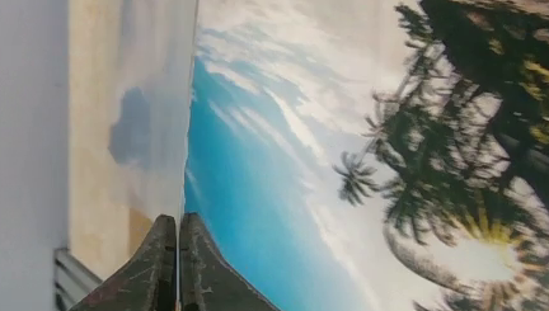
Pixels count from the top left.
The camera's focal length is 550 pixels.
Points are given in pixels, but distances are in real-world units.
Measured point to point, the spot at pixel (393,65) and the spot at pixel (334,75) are 0.034 m apart.
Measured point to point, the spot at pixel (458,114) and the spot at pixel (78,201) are 0.480 m apart.
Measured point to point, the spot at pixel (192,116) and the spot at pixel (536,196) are 0.227 m apart.
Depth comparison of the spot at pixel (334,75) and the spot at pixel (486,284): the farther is the spot at pixel (334,75).
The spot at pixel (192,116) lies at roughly 0.358 m from the camera.
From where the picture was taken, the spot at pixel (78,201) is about 0.584 m away.
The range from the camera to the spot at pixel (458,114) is 0.199 m.
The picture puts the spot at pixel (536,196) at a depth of 0.178 m.
